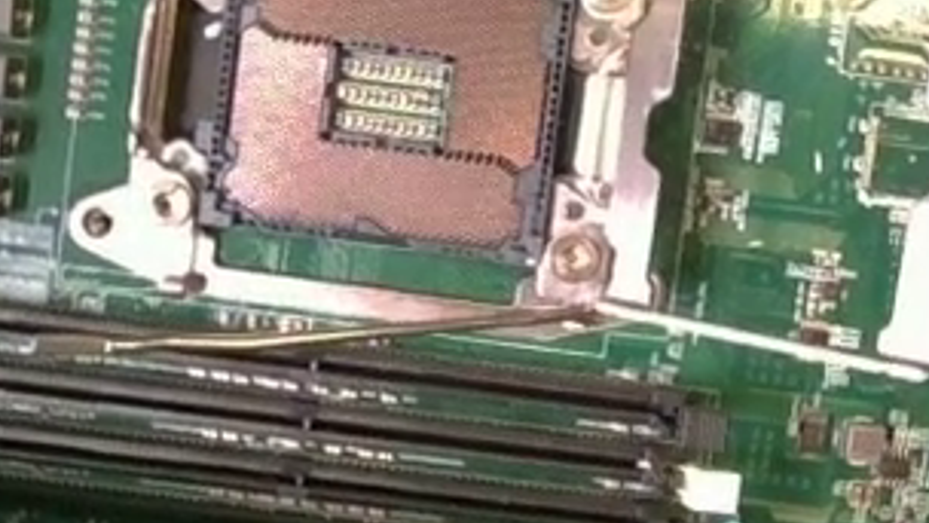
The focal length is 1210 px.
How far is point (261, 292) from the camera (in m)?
0.210
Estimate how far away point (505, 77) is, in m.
0.208
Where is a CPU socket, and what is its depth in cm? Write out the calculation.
Position in the image: (337, 93)
Endpoints: (138, 64), (644, 130)
Size in the image = sqrt((644 - 138)^2 + (130 - 64)^2) = 510 px
Real size ≈ 8.5 cm
Depth = focal length * real size / size in the image = 1210 * 8.5 / 510 = 20.2 cm
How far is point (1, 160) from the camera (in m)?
0.207
